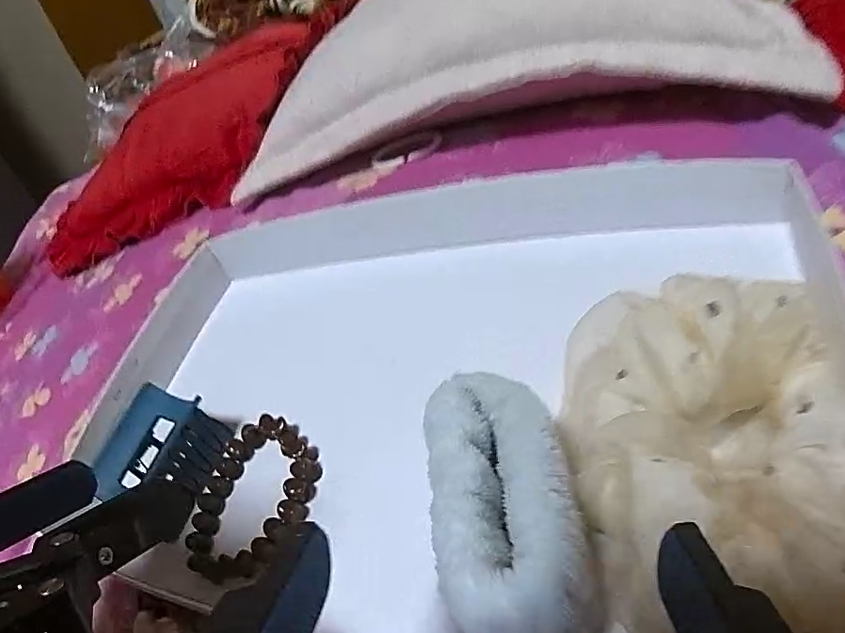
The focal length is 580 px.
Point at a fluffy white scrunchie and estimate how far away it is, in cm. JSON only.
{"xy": [518, 580], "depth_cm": 12.4}
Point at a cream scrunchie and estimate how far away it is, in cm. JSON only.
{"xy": [707, 406], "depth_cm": 15.6}
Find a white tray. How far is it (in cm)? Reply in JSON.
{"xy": [330, 322], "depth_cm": 28.4}
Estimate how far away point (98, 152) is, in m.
0.800
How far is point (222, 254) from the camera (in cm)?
32.9
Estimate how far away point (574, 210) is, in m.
0.261
